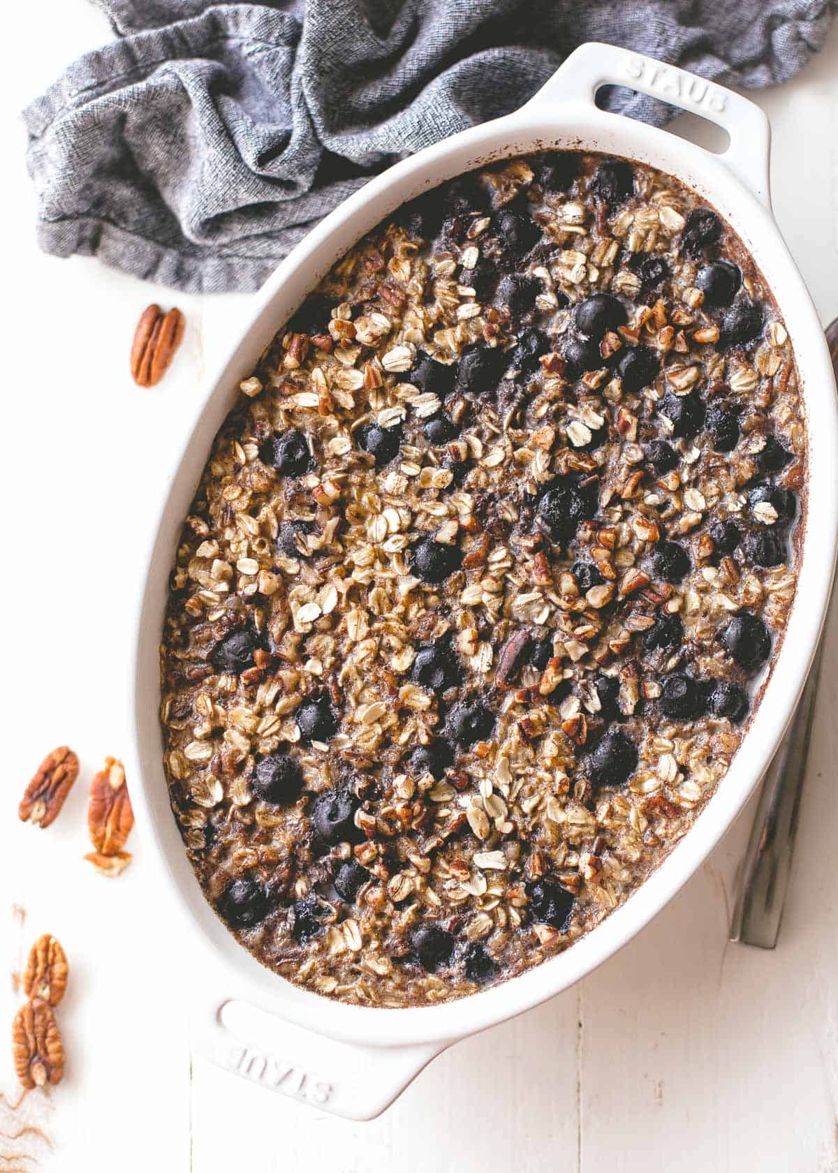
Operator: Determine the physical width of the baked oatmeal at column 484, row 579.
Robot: About 18.6cm.
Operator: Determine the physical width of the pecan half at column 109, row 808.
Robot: About 1.6cm.
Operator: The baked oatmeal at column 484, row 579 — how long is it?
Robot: Looks like 27.8cm.
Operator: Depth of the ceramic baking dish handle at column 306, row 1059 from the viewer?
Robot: The depth is 49.6cm.
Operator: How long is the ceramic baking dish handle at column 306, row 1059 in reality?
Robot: 6.7cm.
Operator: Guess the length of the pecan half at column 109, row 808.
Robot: 3.5cm or so.
